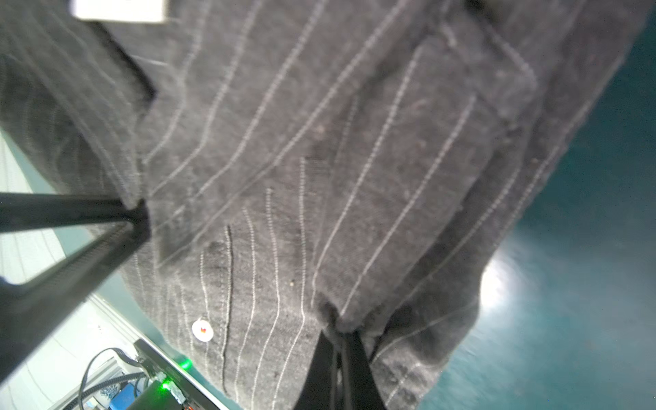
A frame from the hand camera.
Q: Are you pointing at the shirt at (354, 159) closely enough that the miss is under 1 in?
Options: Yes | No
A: No
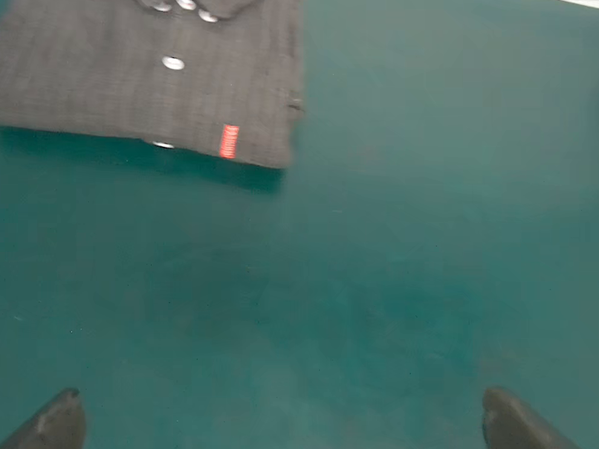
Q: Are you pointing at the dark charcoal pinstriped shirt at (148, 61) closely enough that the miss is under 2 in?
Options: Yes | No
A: No
